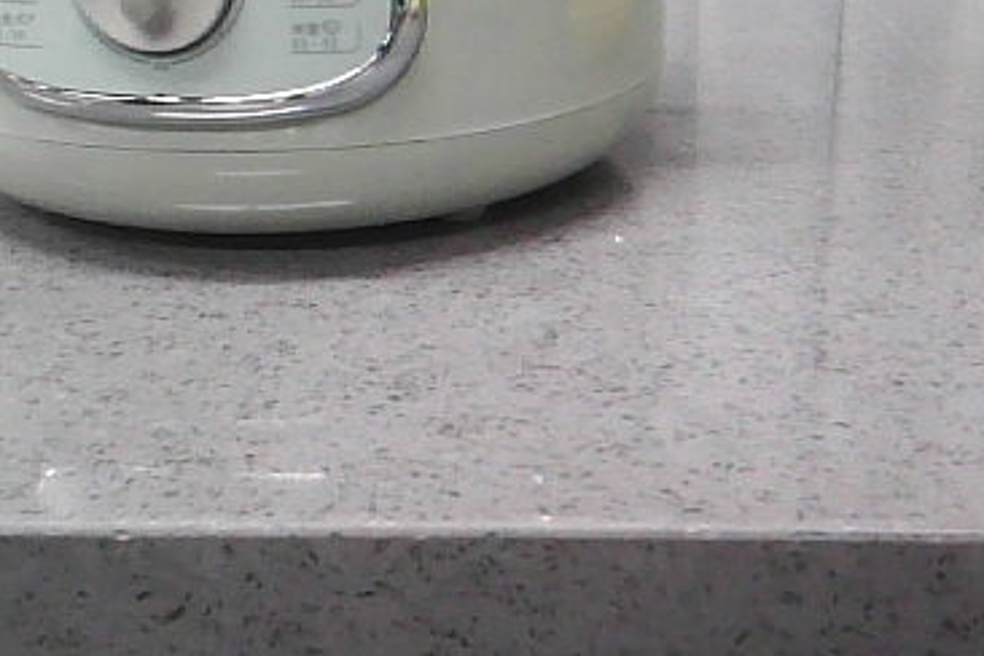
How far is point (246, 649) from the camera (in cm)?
26.2
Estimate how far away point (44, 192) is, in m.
0.36
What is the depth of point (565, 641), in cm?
26.1
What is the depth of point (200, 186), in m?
0.35
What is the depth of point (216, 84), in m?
0.33
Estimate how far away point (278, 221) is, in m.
0.36
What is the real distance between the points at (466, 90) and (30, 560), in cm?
16.6
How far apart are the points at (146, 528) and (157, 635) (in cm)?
2.3
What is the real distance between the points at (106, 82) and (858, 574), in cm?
21.6
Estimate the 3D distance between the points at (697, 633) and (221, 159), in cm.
17.5
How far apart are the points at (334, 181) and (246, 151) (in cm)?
2.4
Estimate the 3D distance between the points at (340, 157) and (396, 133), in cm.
1.6
